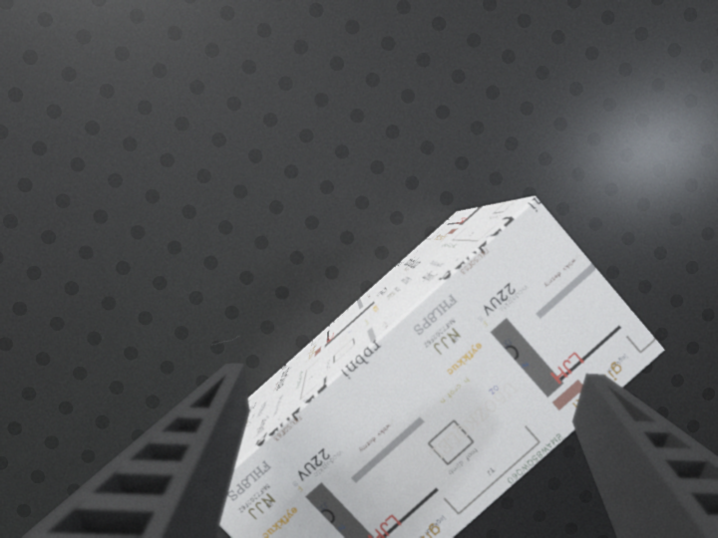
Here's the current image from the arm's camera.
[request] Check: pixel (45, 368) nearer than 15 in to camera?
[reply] Yes
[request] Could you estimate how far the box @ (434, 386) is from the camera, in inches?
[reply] 5.1 in
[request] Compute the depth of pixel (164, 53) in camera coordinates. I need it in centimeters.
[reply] 19.9 cm
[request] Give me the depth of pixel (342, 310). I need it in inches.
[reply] 8.3 in
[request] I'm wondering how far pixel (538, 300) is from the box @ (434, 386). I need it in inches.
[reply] 1.4 in
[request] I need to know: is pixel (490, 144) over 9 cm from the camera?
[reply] Yes
